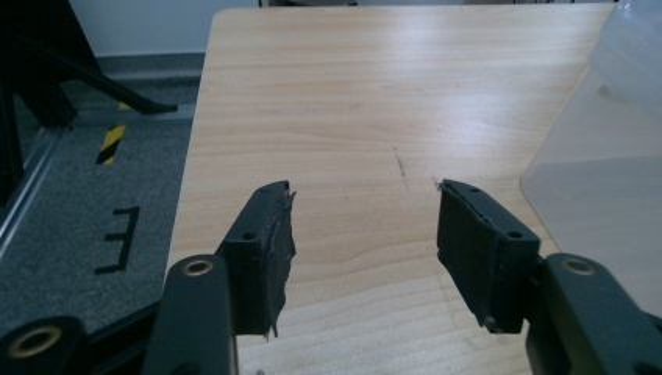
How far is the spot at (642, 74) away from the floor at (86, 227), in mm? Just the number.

1092

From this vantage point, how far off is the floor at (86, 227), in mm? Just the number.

890

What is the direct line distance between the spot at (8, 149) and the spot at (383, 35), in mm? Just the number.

996

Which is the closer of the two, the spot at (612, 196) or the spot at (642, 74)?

spot at (642, 74)

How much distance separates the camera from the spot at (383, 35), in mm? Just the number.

377

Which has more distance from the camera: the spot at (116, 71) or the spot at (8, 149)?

spot at (116, 71)

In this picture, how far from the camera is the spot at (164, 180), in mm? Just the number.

1005

